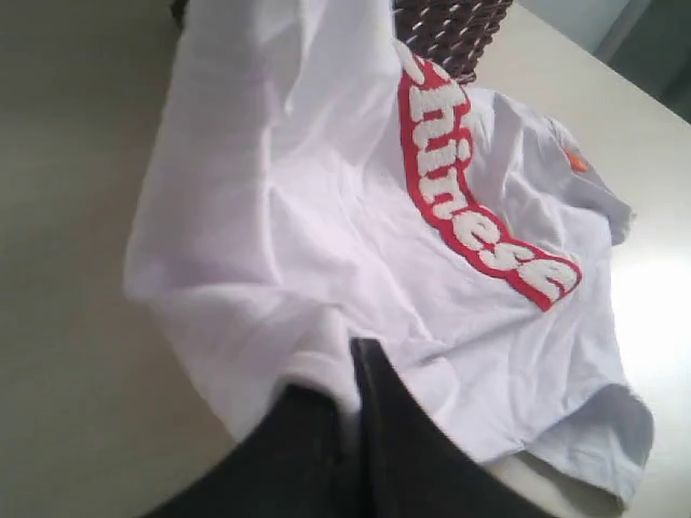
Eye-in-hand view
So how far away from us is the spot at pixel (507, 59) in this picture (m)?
approx. 0.756 m

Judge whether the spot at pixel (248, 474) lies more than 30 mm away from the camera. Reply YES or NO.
YES

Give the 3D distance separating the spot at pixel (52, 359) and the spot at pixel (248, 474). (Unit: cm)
approx. 25.5 cm

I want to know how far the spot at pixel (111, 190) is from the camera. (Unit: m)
approx. 0.369 m

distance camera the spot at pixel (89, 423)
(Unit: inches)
approx. 10.3 in

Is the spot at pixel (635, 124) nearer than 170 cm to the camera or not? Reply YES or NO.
YES

